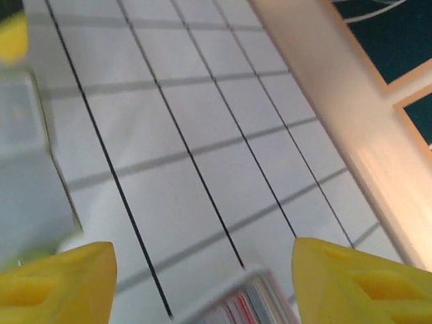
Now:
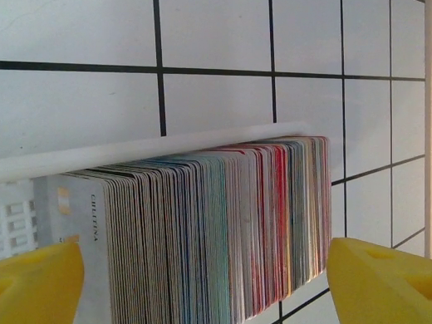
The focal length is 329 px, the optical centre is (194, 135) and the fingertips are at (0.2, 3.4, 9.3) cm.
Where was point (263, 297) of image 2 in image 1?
out of view
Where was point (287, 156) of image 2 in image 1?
[247, 300]
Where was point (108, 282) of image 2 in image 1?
out of view
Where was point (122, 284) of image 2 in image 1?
out of view
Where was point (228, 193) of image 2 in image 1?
out of view
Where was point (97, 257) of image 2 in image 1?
out of view
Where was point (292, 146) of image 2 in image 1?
[247, 291]
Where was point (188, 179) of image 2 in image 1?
out of view
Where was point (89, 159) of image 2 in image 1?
out of view
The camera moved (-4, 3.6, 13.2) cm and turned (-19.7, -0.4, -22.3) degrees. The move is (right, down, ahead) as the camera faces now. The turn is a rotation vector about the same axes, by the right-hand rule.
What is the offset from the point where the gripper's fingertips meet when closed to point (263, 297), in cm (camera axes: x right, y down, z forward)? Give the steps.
Match in image 1: out of view, so can't triangulate
Estimated depth: about 16.7 cm
Right of the camera = (x - centre x) * depth / focal length = (263 - 194) * 16.7 / 329 = 3.5 cm
Down from the camera = (y - centre y) * depth / focal length = (297 - 135) * 16.7 / 329 = 8.2 cm
Offset = (right, down, depth) - fingertips = (3.5, 8.2, 16.7) - (0.2, 3.4, 9.3) = (3.3, 4.8, 7.4) cm
If I closed now, would that point be between the fingertips? no
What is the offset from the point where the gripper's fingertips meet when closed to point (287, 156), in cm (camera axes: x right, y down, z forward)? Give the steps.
Match in image 1: (247, 300)
Lens distortion: small
Corrected for the turn = (247, 300) rotated by (19.7, 0.4, 22.3) degrees = (204, 185)
Parallax in x = 204 - 287 = -83 px
Pixels from centre = 204 - 194 = 10 px
Depth = (focal length * move right - pixels from centre * move ahead) / parallax = (329 * (-4) - 10 * 13.2) / (-83) = (-1316 - 132) / (-83) = -1448 / (-83) = 17.4 cm
Right of the camera = (x - centre x) * depth / focal length = (287 - 194) * 17.4 / 329 = 4.9 cm
Down from the camera = (y - centre y) * depth / focal length = (156 - 135) * 17.4 / 329 = 1.1 cm
Offset = (right, down, depth) - fingertips = (4.9, 1.1, 17.4) - (0.2, 3.4, 9.3) = (4.7, -2.3, 8.1) cm
If I closed now, would that point be between the fingertips? no
